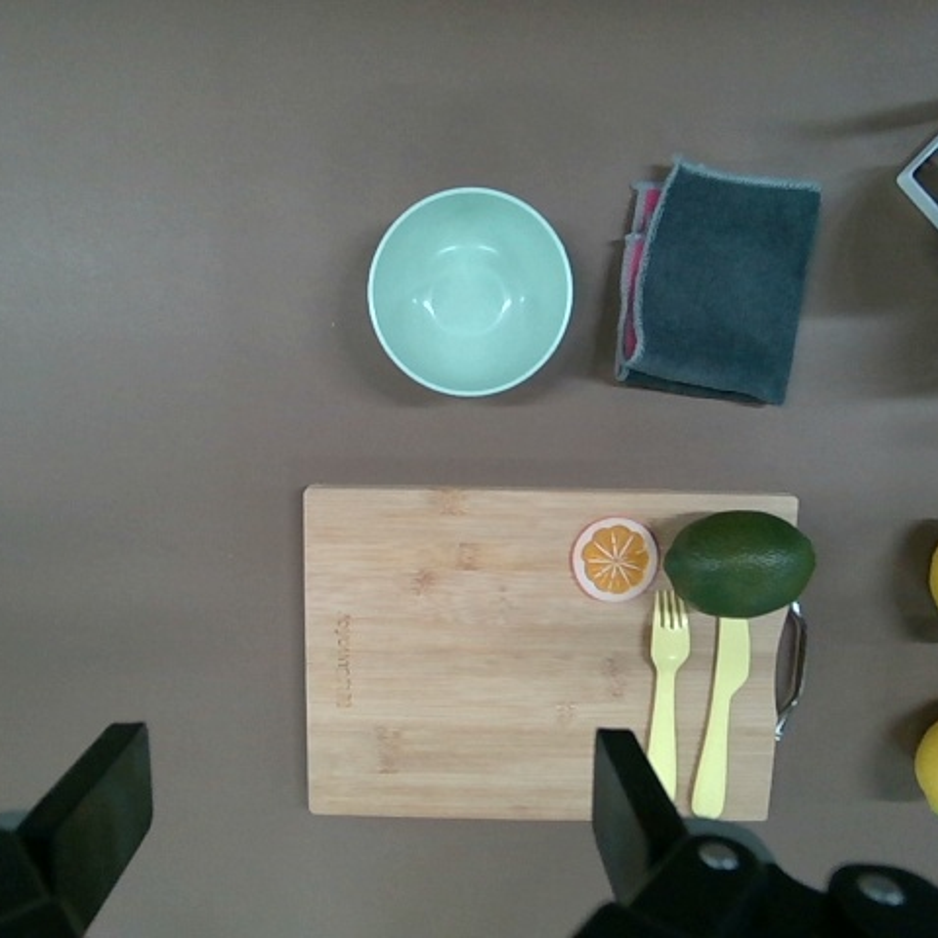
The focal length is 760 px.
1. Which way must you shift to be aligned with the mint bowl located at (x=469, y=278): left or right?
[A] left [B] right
B
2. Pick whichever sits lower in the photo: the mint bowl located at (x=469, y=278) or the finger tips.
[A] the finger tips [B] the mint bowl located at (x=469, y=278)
A
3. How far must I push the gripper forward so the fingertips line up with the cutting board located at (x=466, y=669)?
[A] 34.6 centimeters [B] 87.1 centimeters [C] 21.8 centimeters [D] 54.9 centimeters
A
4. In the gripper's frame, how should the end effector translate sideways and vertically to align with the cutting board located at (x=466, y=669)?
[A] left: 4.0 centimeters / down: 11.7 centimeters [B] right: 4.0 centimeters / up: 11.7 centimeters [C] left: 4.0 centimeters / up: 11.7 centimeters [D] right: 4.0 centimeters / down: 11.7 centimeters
D
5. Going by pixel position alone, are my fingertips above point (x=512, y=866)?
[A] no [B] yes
B
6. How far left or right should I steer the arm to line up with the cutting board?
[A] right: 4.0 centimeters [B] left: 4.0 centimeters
A
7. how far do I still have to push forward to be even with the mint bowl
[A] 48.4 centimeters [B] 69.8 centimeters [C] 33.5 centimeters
C
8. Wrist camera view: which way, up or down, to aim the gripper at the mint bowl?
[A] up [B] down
A
